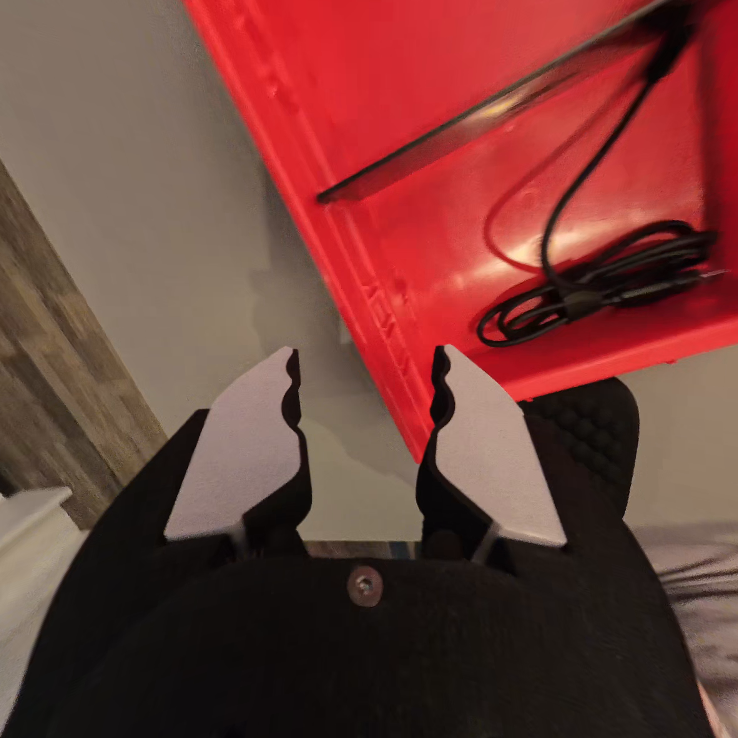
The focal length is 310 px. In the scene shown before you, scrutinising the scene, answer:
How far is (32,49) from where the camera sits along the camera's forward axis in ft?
0.65

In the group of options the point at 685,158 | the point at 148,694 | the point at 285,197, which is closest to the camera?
the point at 148,694

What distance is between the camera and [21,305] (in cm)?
121.7

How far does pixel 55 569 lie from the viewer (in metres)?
1.72

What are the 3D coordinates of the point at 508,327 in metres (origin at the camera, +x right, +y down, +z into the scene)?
(0.092, -0.027, 0.204)

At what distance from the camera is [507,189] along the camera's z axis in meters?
0.19

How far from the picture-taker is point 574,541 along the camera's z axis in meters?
0.06

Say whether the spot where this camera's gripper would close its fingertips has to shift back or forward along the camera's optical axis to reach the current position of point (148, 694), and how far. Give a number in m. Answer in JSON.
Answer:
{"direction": "back", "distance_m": 0.105}

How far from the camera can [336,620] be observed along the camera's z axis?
1.79 inches

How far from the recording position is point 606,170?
0.18m

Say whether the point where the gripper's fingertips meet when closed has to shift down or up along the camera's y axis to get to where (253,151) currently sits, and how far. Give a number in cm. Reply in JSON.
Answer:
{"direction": "up", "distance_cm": 13.5}

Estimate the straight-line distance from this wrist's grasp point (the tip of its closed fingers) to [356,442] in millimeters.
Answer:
171

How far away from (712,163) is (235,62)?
0.24 m

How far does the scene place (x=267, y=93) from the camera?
12.2 centimetres

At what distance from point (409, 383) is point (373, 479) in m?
0.17

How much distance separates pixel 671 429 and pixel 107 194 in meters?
0.47

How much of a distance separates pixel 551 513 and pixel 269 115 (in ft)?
0.52

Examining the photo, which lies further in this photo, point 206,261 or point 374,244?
point 206,261

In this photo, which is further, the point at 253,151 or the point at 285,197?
the point at 253,151

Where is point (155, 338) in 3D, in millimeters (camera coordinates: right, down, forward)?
(-193, -28, 281)

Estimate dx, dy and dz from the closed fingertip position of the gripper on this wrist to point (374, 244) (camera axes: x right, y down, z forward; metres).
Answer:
(0.005, -0.071, 0.052)

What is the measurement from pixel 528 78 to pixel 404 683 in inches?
6.68

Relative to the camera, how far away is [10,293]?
120.2 centimetres

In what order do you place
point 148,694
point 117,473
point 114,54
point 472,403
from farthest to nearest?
1. point 117,473
2. point 114,54
3. point 472,403
4. point 148,694

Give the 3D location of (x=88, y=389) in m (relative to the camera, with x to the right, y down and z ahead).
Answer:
(-1.225, 0.092, 1.355)

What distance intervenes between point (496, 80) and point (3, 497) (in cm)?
275.6

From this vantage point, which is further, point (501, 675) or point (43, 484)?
point (43, 484)
